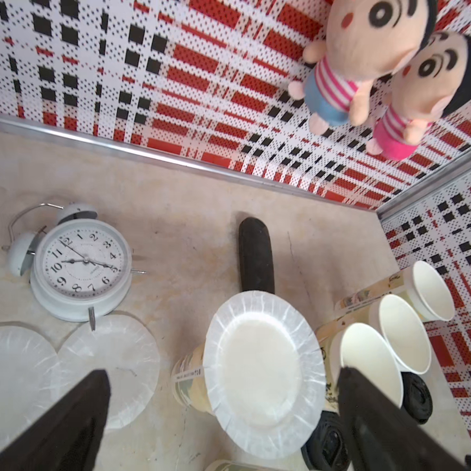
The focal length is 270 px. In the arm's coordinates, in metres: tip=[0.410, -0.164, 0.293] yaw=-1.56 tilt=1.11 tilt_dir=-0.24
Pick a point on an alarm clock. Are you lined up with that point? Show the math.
Alarm clock: pixel (82, 269)
Where the gripper would land if lowered vertically: (116, 407)
Gap right in the picture ≈ -0.072 m
Gap up in the picture ≈ 0.128 m
Picture right, in the arm's axes = (cos(yaw), sin(yaw)) = (cos(-1.56), sin(-1.56)) = (0.011, -1.000)
Picture up, in the arm's axes = (-sin(yaw), cos(yaw)) = (1.000, 0.011)
Move = gap right × picture right + gap up × picture up = -0.072 × (0.011, -1.000) + 0.128 × (1.000, 0.011) = (0.127, 0.073) m
New position = tip + move = (0.410, -0.164) + (0.127, 0.073) = (0.537, -0.091) m
Distance to move = √(0.127² + 0.073²) = 0.146 m
Lined up (within 0.02 m)? 0.146 ≥ 0.02, so no
